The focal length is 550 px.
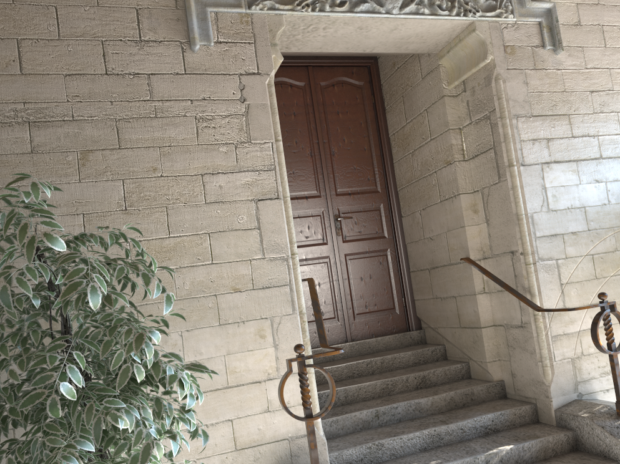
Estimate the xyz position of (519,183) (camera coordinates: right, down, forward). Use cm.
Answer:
(115, -26, 304)

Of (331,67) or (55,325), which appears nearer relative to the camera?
(55,325)

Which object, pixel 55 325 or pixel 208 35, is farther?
pixel 208 35

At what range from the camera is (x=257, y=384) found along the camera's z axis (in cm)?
243

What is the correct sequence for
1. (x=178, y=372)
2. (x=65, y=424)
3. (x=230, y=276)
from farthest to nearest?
1. (x=230, y=276)
2. (x=178, y=372)
3. (x=65, y=424)

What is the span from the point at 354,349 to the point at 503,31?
2.18 metres

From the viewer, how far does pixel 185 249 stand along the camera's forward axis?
2426mm

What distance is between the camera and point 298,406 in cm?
247

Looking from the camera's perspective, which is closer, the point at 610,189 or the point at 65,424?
the point at 65,424

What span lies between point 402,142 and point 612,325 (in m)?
1.80

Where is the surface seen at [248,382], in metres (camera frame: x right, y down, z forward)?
(-0.27, 0.67, 2.42)

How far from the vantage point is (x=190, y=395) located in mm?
1661

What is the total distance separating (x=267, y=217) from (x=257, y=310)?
0.43 m

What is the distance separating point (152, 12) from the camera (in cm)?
255

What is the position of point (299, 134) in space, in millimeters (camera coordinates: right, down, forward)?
(-75, -693, 3970)

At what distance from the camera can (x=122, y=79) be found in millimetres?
2458

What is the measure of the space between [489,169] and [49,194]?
244 cm

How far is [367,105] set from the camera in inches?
164

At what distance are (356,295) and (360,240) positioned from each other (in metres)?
0.40

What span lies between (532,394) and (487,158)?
136 centimetres

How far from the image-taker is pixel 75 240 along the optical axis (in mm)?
1729

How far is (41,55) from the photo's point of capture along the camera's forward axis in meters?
2.37

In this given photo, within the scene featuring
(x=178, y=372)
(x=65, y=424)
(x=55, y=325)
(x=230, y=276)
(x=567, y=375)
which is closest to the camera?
(x=65, y=424)
